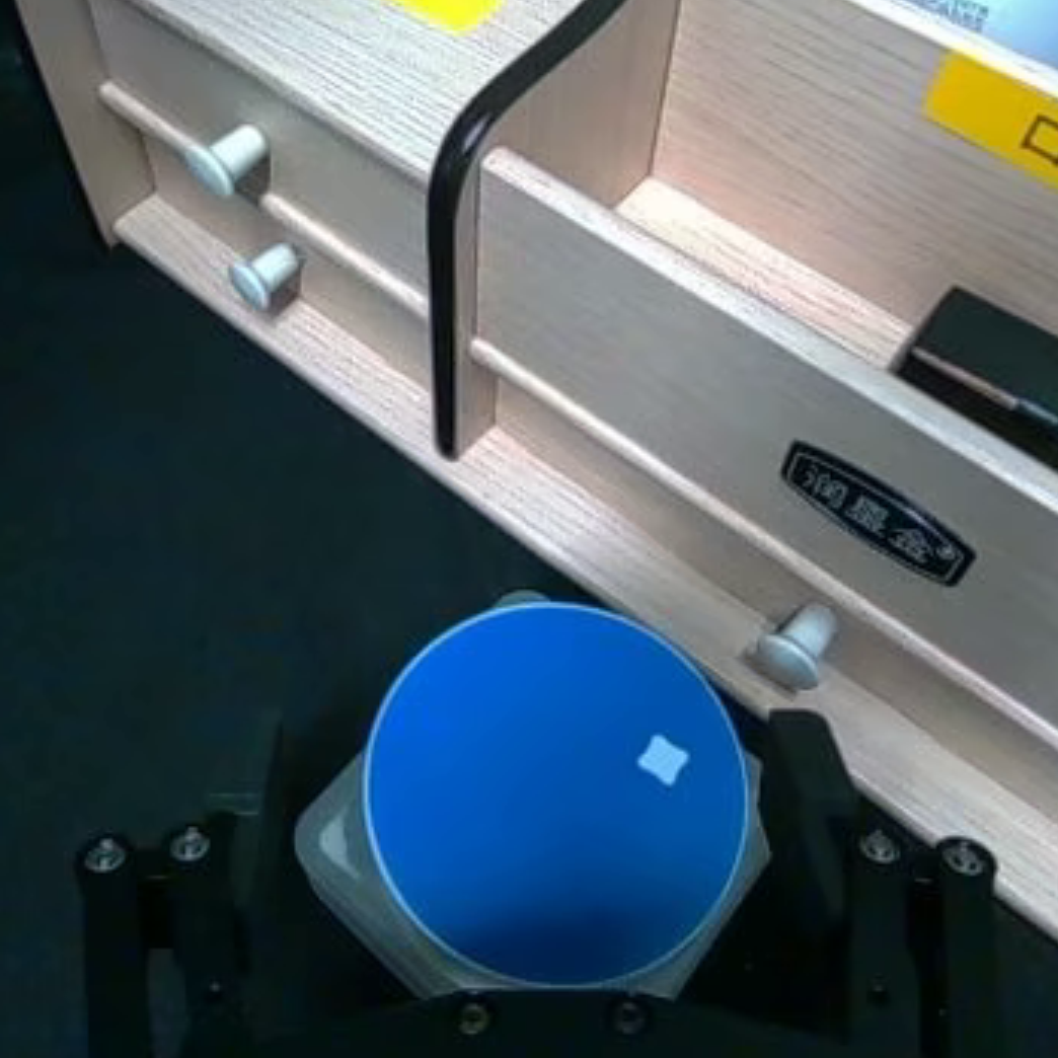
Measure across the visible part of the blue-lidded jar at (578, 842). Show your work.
Real size ≈ 5.4 cm
Opposite edges: (378, 707), (716, 935)
Apparent size = sqrt((716 - 378)^2 + (935 - 707)^2) = 408 px
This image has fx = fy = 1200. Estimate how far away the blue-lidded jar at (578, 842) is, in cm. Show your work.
Depth = focal length * real size / apparent size = 1200 * 5.4 / 408 = 15.9 cm
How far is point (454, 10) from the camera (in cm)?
22.2
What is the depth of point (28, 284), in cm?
28.8
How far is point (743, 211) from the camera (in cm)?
23.7
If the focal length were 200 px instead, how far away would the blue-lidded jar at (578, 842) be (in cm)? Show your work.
Depth = focal length * real size / apparent size = 200 * 5.4 / 408 = 2.6 cm
